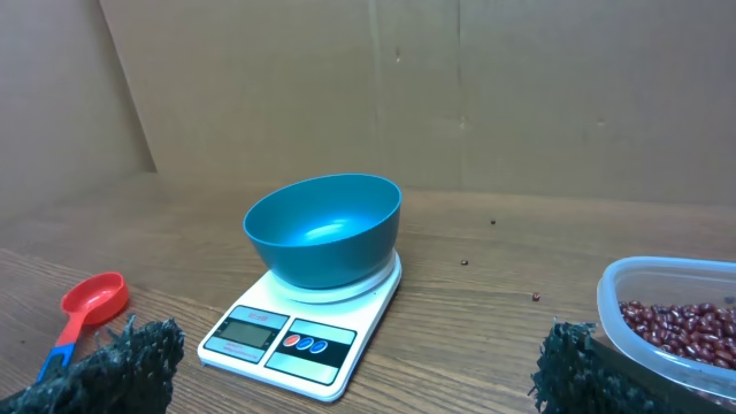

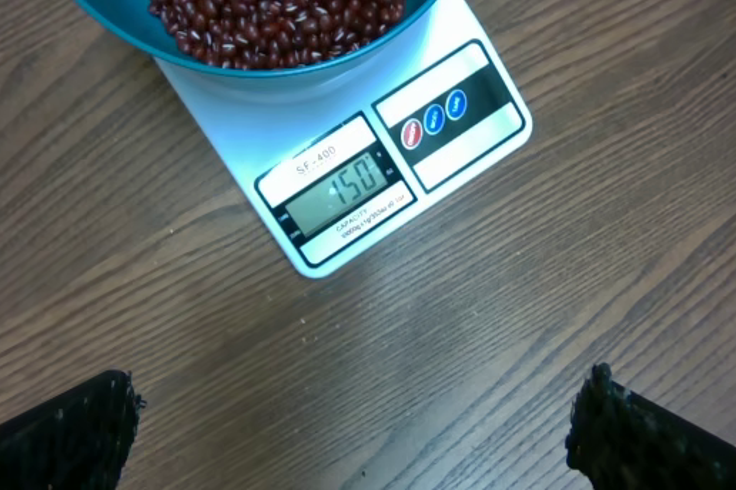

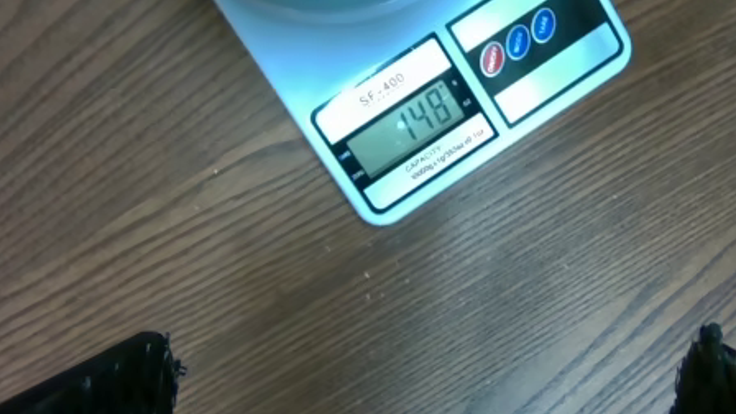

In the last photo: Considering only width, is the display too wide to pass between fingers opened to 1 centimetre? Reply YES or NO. YES
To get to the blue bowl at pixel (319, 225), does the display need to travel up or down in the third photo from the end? up
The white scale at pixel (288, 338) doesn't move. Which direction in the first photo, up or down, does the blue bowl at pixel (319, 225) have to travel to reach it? down
